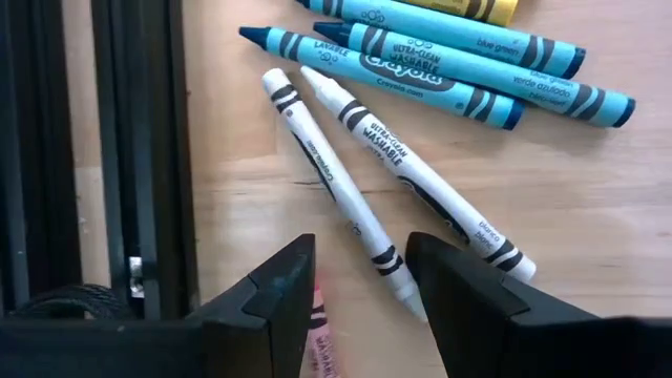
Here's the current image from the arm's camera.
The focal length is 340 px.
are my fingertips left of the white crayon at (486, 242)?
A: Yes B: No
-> A: Yes
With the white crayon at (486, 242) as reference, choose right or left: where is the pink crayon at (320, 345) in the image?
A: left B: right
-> A: left
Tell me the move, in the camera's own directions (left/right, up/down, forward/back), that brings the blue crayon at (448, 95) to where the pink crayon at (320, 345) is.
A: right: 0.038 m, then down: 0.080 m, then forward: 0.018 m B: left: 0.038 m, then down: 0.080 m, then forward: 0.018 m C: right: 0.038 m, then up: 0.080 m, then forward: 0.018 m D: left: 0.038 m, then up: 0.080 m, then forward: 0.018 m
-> B: left: 0.038 m, then down: 0.080 m, then forward: 0.018 m
